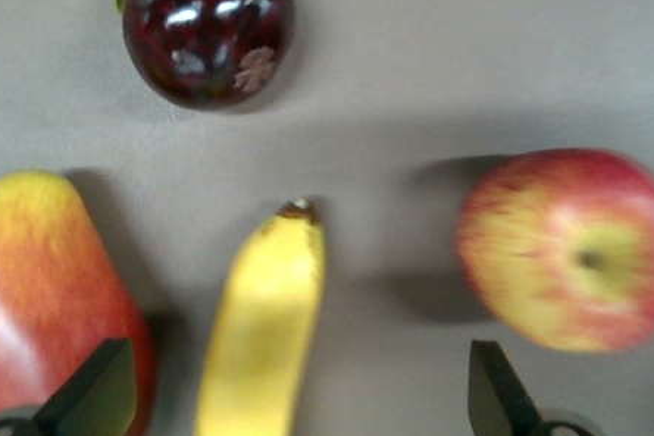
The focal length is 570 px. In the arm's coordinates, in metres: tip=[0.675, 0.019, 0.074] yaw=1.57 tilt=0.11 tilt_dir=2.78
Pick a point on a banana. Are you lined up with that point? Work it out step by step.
Banana: pixel (265, 322)
Where the gripper would land: (304, 327)
Offset right in the picture ≈ -0.014 m
Offset up in the picture ≈ 0.003 m
Picture right, in the arm's axes = (cos(yaw), sin(yaw)) = (cos(1.57), sin(1.57)) = (0.001, 1.000)
Picture up, in the arm's axes = (-sin(yaw), cos(yaw)) = (-1.000, 0.001)
Move = offset right × picture right + offset up × picture up = -0.014 × (0.001, 1.000) + 0.003 × (-1.000, 0.001) = (-0.003, -0.014) m
Goal = tip + move = (0.675, 0.019) + (-0.003, -0.014) = (0.672, 0.005) m
Length of the move = √((-0.003)² + (-0.014)²) = 0.014 m
Lined up (within 0.02 m)? 0.014 < 0.02, so yes
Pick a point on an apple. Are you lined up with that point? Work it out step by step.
Apple: pixel (578, 248)
Where the gripper would land: (304, 327)
Offset right in the picture ≈ 0.088 m
Offset up in the picture ≈ 0.032 m
Picture right, in the arm's axes = (cos(yaw), sin(yaw)) = (cos(1.57), sin(1.57)) = (0.001, 1.000)
Picture up, in the arm's axes = (-sin(yaw), cos(yaw)) = (-1.000, 0.001)
Move = offset right × picture right + offset up × picture up = 0.088 × (0.001, 1.000) + 0.032 × (-1.000, 0.001) = (-0.032, 0.088) m
Goal = tip + move = (0.675, 0.019) + (-0.032, 0.088) = (0.643, 0.107) m
Length of the move = √((-0.032)² + 0.088²) = 0.094 m
Lined up (within 0.02 m)? 0.094 ≥ 0.02, so no
